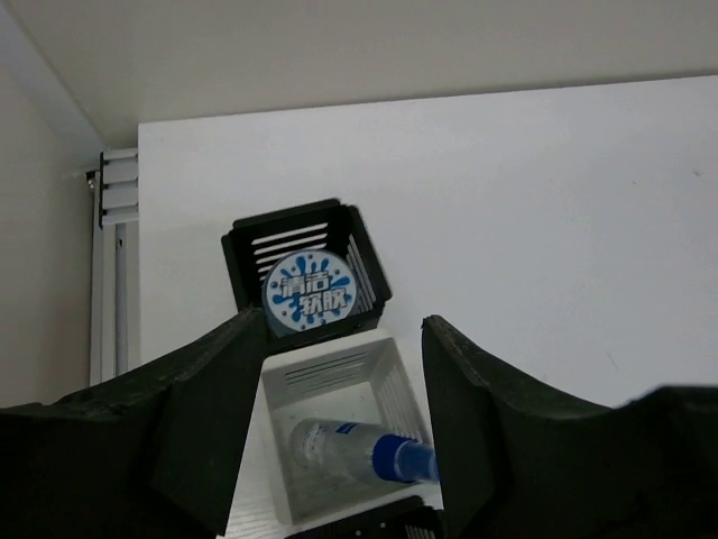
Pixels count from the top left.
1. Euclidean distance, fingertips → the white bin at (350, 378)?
17 centimetres
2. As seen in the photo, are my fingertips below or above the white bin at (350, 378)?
above
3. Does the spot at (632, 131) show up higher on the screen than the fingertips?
yes
